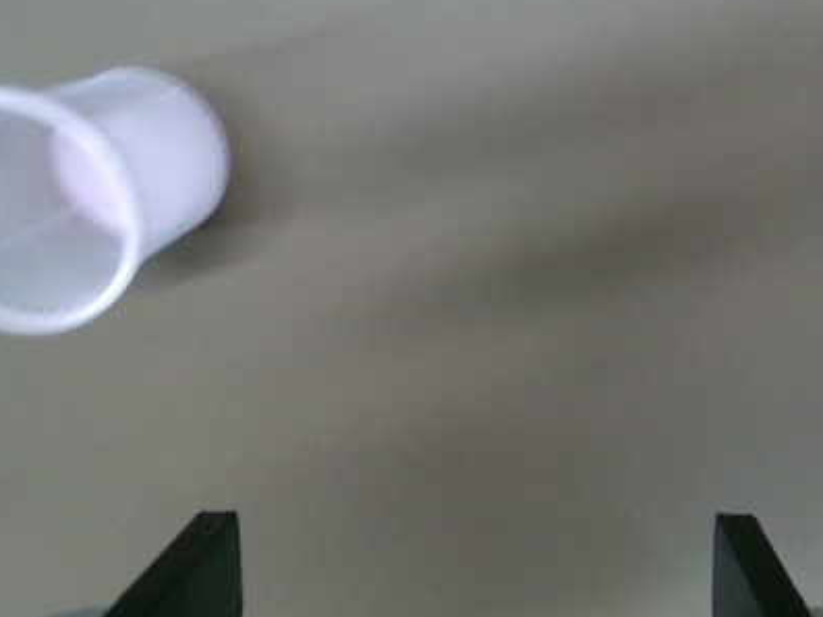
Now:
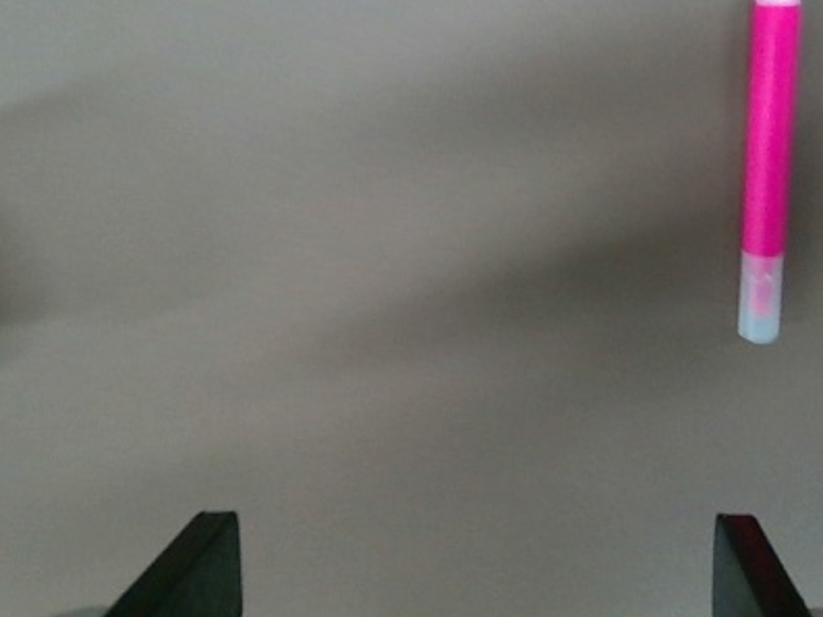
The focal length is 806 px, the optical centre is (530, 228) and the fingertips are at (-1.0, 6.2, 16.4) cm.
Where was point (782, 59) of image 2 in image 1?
out of view
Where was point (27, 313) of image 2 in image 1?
[274, 215]
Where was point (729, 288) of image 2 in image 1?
out of view
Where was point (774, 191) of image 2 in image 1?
out of view
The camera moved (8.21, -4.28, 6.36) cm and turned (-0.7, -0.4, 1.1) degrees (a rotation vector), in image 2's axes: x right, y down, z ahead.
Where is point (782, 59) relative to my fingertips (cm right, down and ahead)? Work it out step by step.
In image 1: out of view, so can't triangulate
Estimated depth ≈ 27.5 cm
Right of the camera = (x - centre x) · depth / focal length = (782 - 530) · 27.5 / 806 = 8.6 cm
Down from the camera = (y - centre y) · depth / focal length = (59 - 228) · 27.5 / 806 = -5.8 cm
Offset = (right, down, depth) - fingertips = (8.6, -5.8, 27.5) - (-1.0, 6.2, 16.4) = (9.6, -12.0, 11.1) cm
If I closed now, would that point be between the fingertips? no
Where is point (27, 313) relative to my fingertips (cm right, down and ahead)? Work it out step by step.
In image 1: (274, 215)
Lens distortion: small
Without the rotation = (274, 215) rotated by (0.7, 0.4, -1.1) degrees = (280, 210)
Disparity in x = 280 - 27 = 253 px
Pixels from centre = 280 - 530 = -250 px
Depth = (focal length · move right - pixels from centre · move ahead) / disparity = (806 · 8.21 - (-250) · 6.36) / 253 = (6617.26 - (-1590)) / 253 = 8207.26 / 253 = 32.4 cm
Right of the camera ≈ -20.4 cm
Down from the camera ≈ 3.5 cm
Offset = (right, down, depth) - fingertips = (-20.4, 3.5, 32.4) - (-1.0, 6.2, 16.4) = (-19.4, -2.7, 16.0) cm
If I closed now, would that point be between the fingertips? no
